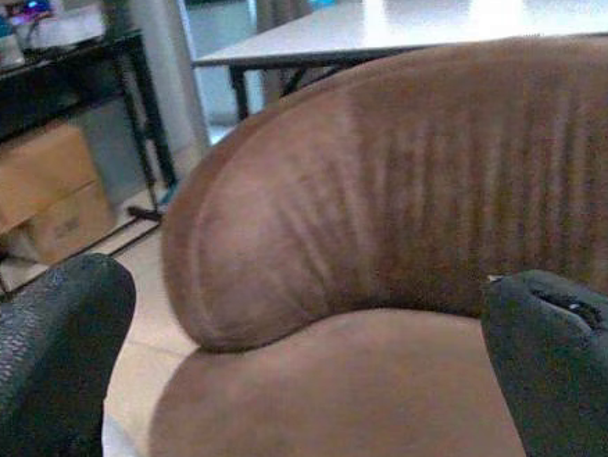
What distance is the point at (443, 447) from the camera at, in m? ~0.602 metres
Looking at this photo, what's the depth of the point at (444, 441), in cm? ~61.2 centimetres
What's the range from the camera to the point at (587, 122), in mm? ~715 millimetres
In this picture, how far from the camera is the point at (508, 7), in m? ~1.126 metres
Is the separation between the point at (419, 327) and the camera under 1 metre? yes
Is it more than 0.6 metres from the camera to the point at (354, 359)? yes
